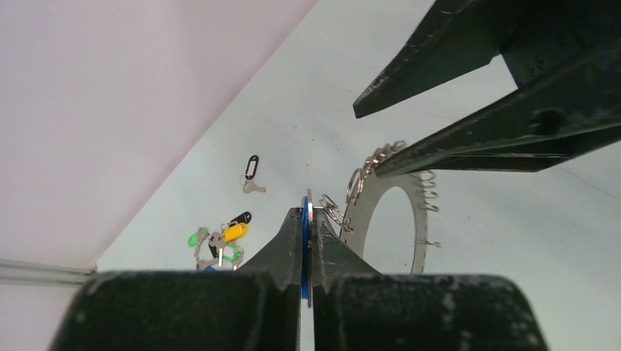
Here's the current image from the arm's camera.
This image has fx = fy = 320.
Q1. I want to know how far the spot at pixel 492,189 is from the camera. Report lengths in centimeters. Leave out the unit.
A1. 37.7

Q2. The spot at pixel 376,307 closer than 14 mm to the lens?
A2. Nope.

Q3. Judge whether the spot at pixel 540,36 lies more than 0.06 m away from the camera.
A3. Yep.

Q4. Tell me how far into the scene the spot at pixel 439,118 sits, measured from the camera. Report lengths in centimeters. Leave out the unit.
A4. 44.2

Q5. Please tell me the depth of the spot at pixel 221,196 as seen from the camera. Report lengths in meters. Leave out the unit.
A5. 0.590

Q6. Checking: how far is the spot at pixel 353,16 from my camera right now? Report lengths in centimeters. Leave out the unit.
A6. 60.2

